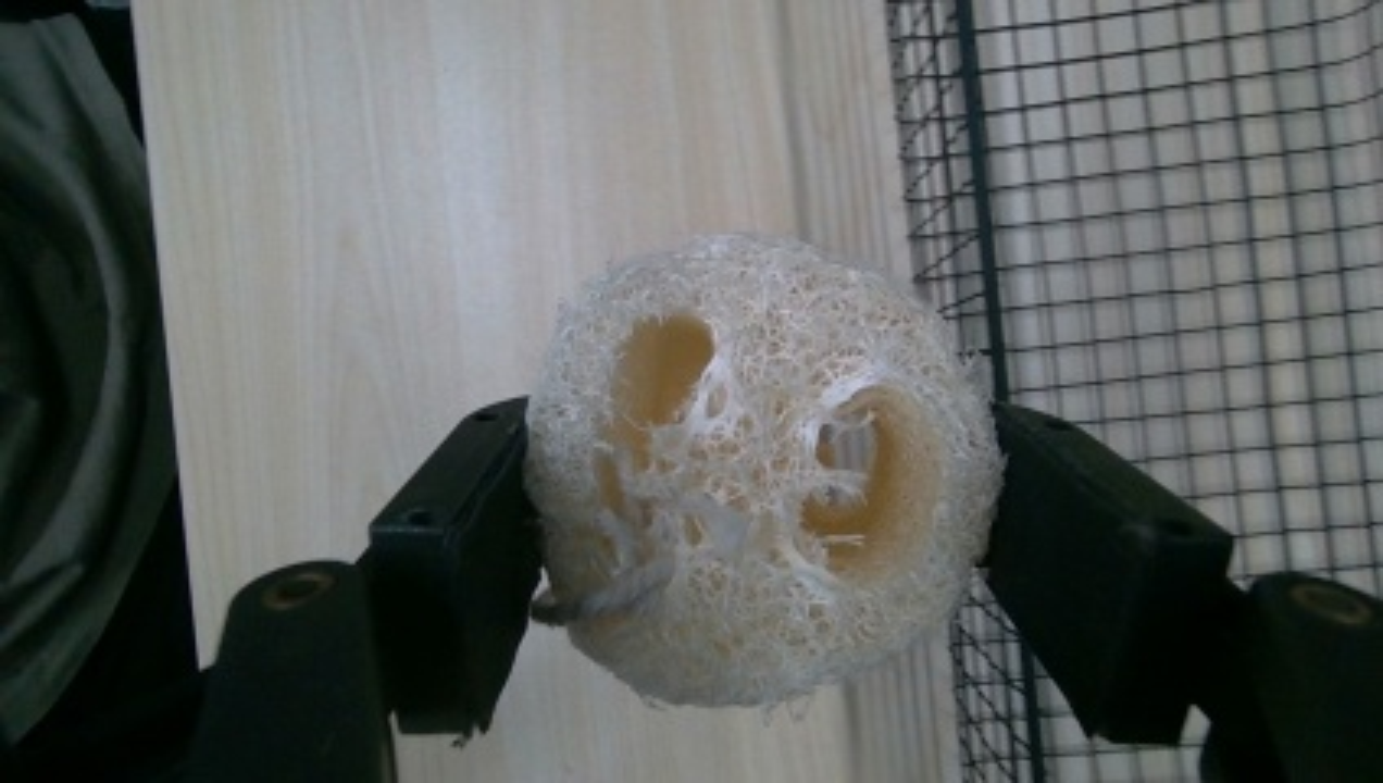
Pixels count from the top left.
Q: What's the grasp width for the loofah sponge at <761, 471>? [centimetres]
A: Roughly 5.4 centimetres
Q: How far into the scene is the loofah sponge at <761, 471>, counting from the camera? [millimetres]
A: Roughly 76 millimetres
